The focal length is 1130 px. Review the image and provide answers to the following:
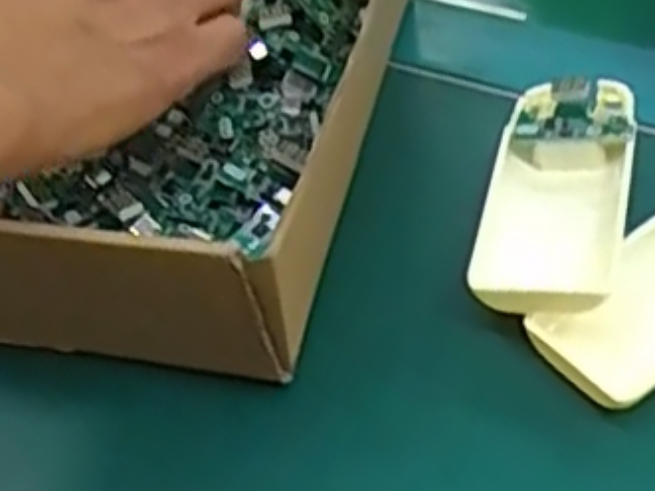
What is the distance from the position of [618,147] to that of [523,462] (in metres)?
0.11

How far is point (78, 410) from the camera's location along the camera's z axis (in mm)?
370

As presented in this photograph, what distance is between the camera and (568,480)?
34.2cm

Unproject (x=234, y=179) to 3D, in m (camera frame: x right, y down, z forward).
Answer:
(-0.031, -0.022, 0.382)

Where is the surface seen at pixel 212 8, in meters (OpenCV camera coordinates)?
(-0.038, -0.078, 0.379)

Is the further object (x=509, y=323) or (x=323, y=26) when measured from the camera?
(x=323, y=26)

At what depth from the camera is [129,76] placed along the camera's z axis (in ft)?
1.12

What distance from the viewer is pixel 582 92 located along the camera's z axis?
39.7 cm

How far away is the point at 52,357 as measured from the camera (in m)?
0.37

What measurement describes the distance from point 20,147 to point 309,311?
11.3 cm

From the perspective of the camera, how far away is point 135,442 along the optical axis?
37.3cm

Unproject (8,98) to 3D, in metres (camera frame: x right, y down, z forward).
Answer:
(-0.086, -0.040, 0.309)

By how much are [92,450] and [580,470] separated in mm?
158

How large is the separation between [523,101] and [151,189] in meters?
0.14

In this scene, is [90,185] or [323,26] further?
[323,26]

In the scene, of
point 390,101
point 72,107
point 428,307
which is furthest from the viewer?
point 390,101

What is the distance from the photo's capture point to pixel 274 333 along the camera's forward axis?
0.34 meters

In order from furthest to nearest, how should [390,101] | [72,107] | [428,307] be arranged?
[390,101]
[428,307]
[72,107]

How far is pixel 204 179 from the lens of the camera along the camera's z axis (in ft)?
1.27

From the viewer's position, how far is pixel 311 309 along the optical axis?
1.227 feet

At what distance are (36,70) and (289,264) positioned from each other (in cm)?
8.9

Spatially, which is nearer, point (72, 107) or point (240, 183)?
point (72, 107)
